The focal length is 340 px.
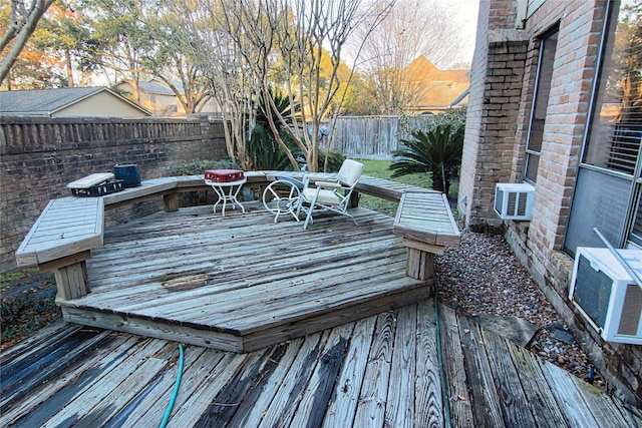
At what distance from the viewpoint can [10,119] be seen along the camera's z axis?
11.1 ft

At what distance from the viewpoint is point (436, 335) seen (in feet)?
7.13

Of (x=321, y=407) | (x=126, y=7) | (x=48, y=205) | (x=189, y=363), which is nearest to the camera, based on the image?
(x=321, y=407)

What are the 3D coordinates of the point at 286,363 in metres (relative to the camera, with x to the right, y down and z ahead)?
(-0.20, 0.85, 1.92)

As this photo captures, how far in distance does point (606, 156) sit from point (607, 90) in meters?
0.43

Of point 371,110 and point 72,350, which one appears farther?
point 371,110

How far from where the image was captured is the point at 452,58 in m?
15.4

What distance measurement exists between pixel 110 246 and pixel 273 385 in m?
2.34

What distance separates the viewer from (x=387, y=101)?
52.6 feet

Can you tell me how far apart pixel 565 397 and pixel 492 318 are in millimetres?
742

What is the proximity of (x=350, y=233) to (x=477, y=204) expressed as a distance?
1.74 metres

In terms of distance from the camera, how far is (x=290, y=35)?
14.5ft

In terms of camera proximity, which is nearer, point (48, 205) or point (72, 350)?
point (72, 350)

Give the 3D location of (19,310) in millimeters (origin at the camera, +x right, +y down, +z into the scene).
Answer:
(-2279, 728, 2564)

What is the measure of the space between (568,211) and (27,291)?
15.0ft

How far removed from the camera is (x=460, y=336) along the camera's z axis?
86.0 inches

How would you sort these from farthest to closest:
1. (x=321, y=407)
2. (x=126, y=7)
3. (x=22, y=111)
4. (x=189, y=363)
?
1. (x=126, y=7)
2. (x=22, y=111)
3. (x=189, y=363)
4. (x=321, y=407)

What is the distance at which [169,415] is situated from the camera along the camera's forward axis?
1569mm

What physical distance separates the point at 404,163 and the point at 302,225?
2747mm

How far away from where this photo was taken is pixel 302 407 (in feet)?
5.32

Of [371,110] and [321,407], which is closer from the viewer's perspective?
[321,407]

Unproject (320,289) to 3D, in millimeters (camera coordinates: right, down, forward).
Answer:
(-4, 532, 2396)

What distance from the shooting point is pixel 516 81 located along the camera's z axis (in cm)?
384
